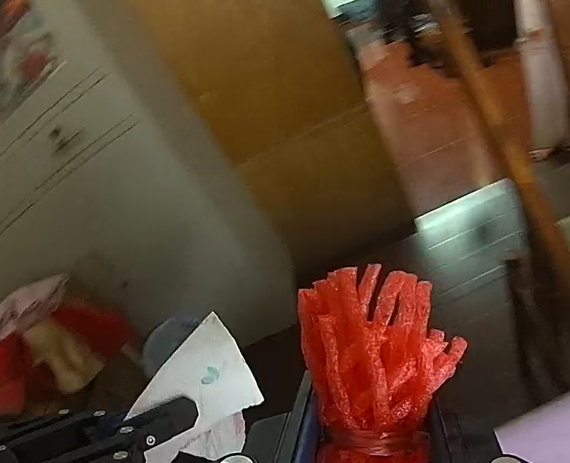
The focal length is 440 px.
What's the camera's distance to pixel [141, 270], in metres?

1.26 metres

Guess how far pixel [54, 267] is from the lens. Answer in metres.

1.20 metres

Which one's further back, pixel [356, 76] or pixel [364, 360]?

pixel [356, 76]

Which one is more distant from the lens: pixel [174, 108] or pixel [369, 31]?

pixel [369, 31]

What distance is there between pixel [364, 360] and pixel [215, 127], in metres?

1.41 metres

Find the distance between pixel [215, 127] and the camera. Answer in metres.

1.44 metres

